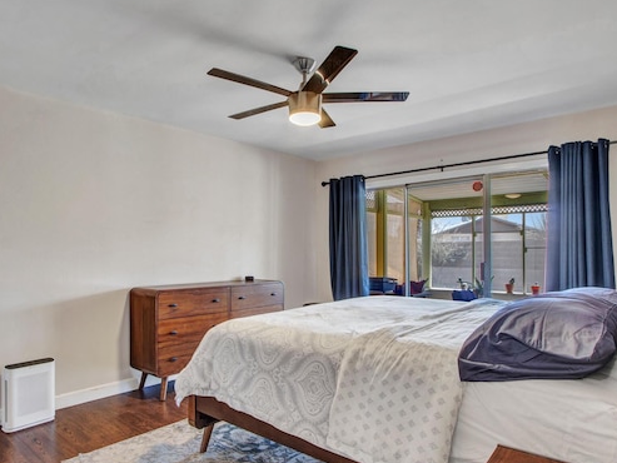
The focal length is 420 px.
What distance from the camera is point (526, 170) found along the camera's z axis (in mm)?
4133

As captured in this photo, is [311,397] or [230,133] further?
[230,133]

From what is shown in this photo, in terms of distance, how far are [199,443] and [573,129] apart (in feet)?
12.9

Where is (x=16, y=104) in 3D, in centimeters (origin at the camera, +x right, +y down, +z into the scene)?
(-217, -94, 308)

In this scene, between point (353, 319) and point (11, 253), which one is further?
point (11, 253)

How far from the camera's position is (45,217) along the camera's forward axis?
3.20m

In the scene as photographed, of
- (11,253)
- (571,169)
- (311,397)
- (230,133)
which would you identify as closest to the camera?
(311,397)

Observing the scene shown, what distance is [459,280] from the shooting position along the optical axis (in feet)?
15.7

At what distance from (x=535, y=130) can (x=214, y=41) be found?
306 cm

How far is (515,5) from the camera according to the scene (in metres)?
2.16

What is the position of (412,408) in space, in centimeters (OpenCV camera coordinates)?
(39, 67, 159)

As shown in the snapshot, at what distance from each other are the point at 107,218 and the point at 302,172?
2613 millimetres

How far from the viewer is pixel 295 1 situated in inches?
81.3

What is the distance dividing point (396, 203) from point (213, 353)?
134 inches

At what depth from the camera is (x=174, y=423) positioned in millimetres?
2914

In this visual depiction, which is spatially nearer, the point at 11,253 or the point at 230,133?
the point at 11,253

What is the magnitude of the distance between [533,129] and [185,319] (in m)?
3.59

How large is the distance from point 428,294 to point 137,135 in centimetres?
373

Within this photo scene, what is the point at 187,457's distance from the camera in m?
2.40

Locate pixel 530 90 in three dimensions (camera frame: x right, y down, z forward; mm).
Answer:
(1668, -1060, 3273)

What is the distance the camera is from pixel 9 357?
2.98m

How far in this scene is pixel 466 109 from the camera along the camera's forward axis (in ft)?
12.1

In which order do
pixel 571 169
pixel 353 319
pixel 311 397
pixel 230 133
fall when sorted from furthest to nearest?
pixel 230 133 → pixel 571 169 → pixel 353 319 → pixel 311 397
